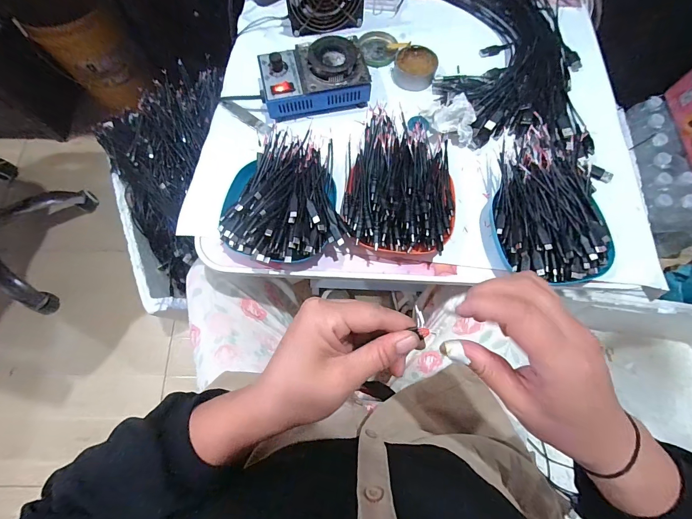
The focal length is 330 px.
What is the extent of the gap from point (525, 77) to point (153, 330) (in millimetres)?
1002

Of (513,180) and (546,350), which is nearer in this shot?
(546,350)

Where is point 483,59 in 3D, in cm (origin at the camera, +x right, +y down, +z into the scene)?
(21.8, -31.7, 53.0)

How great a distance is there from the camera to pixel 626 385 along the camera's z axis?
0.711 m

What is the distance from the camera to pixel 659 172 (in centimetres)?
80.9

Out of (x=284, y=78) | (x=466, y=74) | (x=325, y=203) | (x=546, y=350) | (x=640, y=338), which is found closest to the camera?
(x=546, y=350)

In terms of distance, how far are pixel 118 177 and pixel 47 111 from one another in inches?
21.85

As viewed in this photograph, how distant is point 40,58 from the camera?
0.946 metres

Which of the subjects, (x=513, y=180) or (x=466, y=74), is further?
(x=466, y=74)

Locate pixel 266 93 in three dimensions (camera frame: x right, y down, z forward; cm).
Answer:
(-11.1, -23.1, 46.5)

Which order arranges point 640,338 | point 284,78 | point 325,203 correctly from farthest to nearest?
point 640,338, point 284,78, point 325,203

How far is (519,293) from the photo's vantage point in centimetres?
20.3

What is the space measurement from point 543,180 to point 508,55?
26.1 cm

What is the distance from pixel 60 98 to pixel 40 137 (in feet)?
0.482

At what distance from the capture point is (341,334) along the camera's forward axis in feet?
0.722

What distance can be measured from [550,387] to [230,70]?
58.5cm

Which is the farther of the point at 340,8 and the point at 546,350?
the point at 340,8

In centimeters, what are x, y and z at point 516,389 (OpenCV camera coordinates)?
(10.8, 8.3, 21.2)

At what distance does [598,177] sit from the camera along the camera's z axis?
45.8cm

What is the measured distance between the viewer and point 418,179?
40.7 centimetres

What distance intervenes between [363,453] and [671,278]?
866 mm

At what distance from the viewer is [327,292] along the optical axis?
2.975 feet

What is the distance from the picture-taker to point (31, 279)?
3.167ft
